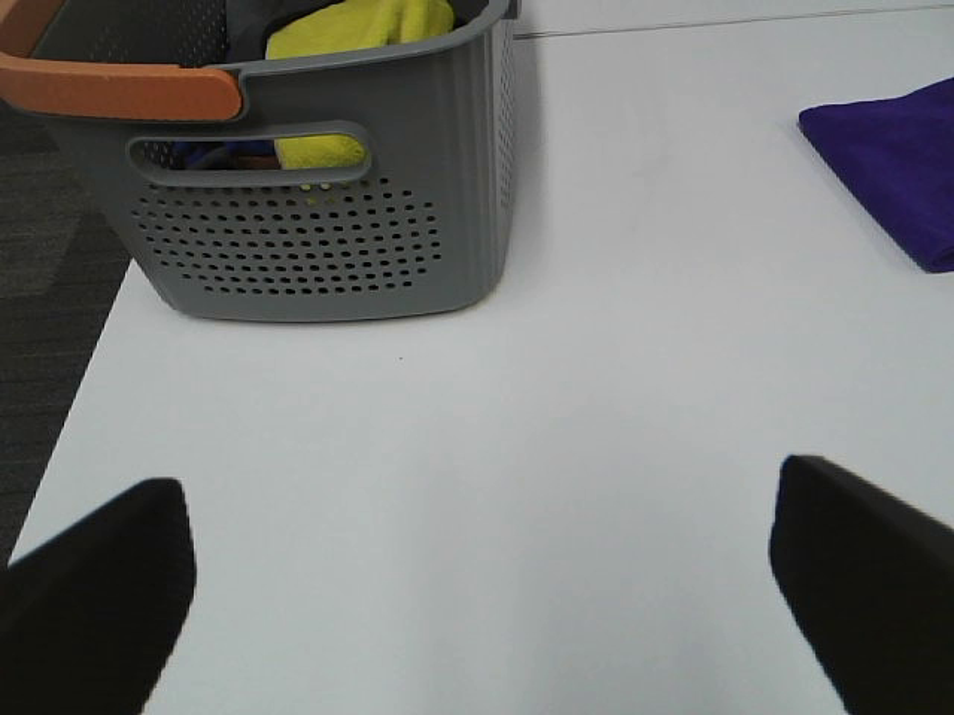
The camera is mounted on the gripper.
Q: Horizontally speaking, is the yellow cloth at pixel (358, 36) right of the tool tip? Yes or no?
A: no
